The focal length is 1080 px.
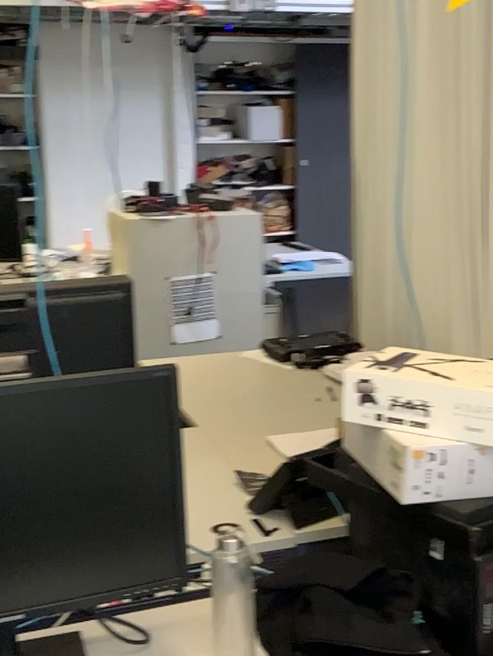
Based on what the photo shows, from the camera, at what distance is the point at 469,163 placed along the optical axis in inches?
130

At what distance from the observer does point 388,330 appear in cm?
391

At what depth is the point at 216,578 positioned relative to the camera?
208cm

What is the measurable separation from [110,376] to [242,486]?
2.90 feet

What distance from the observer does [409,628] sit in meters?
1.63

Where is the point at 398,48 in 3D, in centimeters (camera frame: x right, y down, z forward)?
(53, -97, 368)

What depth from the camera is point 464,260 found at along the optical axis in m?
3.41

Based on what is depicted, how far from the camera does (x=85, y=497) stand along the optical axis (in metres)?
1.67

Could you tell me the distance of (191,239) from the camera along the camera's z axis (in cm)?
471

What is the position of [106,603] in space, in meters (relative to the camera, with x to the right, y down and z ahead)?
(-0.22, 0.44, 1.72)

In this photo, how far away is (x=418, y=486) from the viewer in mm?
1688

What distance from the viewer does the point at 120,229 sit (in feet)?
15.3

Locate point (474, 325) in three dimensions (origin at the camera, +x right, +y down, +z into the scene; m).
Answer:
(0.72, -0.01, 3.36)
